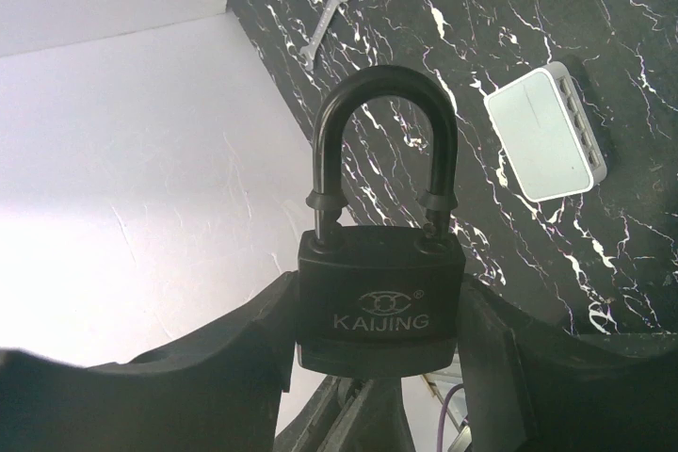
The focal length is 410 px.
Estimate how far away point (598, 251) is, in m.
0.365
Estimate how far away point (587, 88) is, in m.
0.308
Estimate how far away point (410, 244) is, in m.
0.131
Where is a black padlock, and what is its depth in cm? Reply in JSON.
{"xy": [379, 287], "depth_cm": 12.6}
